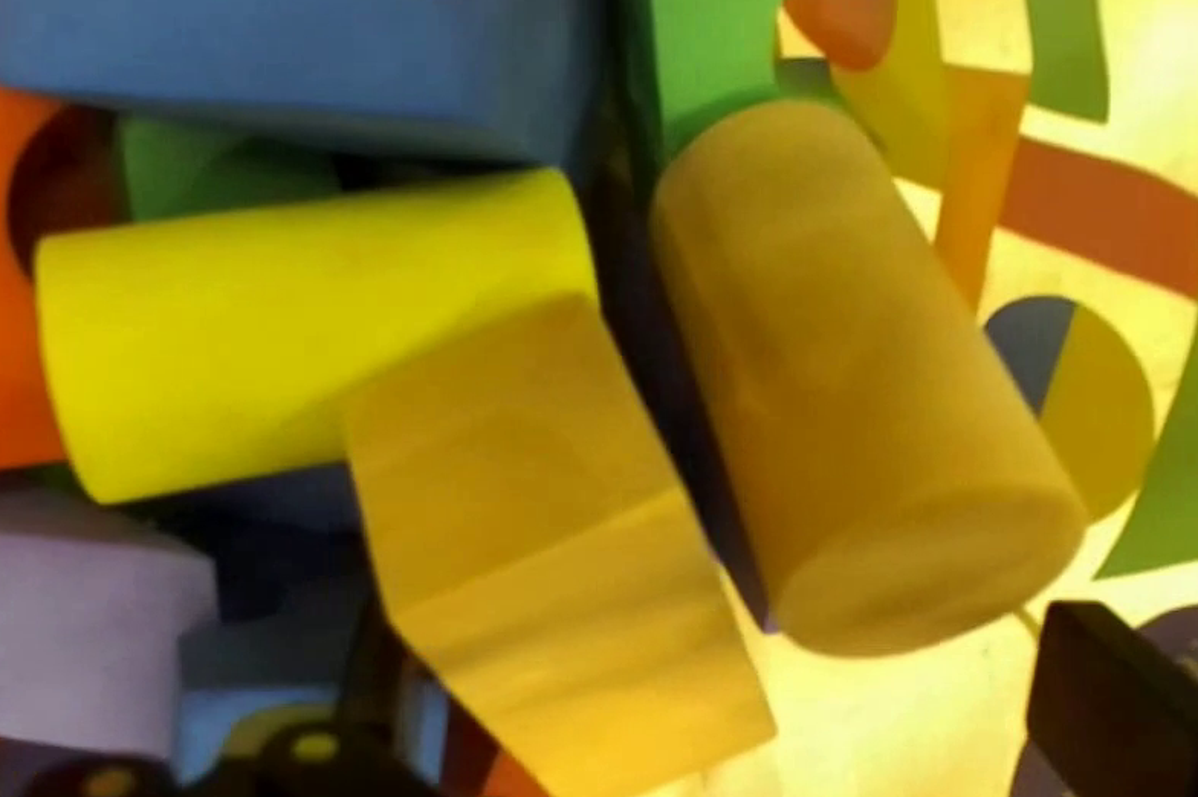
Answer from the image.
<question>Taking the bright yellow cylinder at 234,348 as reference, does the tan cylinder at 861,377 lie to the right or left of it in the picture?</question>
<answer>Right</answer>
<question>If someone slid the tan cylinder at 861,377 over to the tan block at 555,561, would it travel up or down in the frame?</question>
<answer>Down</answer>
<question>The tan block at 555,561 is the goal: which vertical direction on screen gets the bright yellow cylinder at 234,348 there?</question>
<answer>Down</answer>
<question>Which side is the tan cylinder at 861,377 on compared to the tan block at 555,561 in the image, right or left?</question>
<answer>Right</answer>
